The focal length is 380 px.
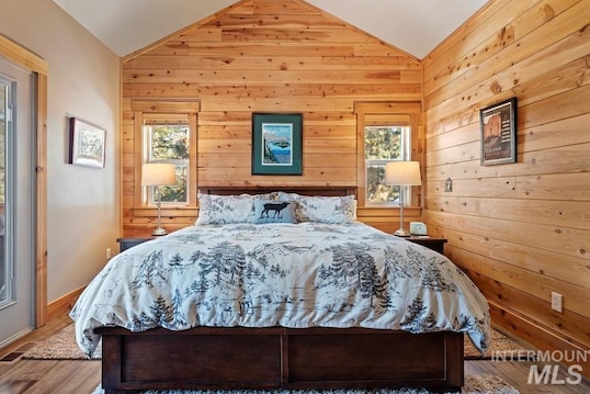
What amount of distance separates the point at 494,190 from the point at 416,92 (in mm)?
1785

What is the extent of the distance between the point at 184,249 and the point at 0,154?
1.55 m

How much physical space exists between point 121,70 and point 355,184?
9.78ft

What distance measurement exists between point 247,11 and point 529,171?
331cm

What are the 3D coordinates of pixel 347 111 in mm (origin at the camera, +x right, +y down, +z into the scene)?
(591, -983, 4351)

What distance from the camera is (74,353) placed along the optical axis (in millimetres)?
2429

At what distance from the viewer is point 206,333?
6.28 feet

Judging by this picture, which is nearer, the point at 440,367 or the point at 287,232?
the point at 440,367

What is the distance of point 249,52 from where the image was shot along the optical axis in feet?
14.0

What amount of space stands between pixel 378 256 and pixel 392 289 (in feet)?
0.57

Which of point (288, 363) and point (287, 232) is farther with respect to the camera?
point (287, 232)

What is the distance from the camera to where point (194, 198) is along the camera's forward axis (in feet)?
14.0

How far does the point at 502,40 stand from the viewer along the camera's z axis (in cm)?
294

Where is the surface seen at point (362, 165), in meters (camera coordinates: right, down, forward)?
(0.76, -0.37, 4.37)

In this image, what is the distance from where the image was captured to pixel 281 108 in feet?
14.1

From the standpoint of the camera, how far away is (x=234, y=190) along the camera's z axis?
422 cm

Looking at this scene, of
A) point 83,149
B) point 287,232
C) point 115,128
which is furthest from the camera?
point 115,128

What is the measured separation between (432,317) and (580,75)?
1631 millimetres

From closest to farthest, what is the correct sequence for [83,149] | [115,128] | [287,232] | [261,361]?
[261,361]
[287,232]
[83,149]
[115,128]

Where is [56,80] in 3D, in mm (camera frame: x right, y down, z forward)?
(-1970, -960, 3000)

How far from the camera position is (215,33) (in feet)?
13.9

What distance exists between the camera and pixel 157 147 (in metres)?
4.34

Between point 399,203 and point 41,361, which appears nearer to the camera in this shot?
point 41,361
